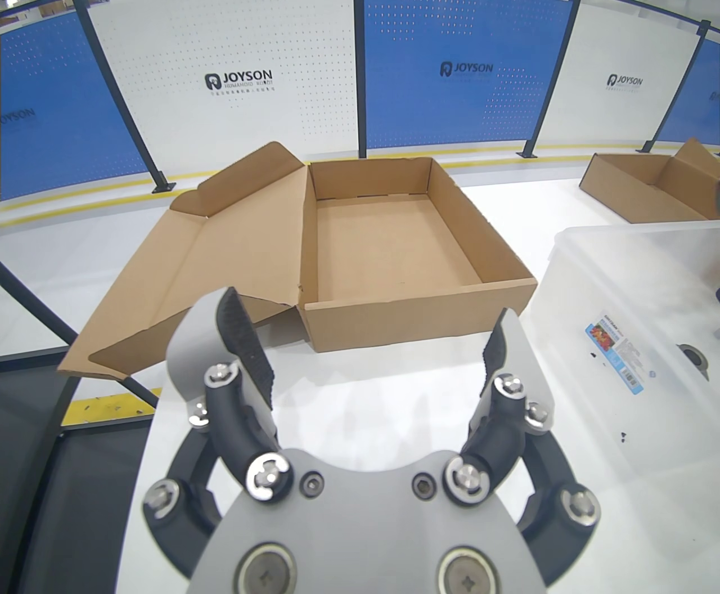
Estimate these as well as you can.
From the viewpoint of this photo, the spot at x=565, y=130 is 2.0 m away.
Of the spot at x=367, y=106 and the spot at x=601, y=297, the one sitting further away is the spot at x=367, y=106.
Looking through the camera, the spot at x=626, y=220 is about 0.4 m away.
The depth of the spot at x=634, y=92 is 1.8 m.
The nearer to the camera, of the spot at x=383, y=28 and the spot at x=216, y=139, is the spot at x=383, y=28.
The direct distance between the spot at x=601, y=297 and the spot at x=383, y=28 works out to 2.0 m.
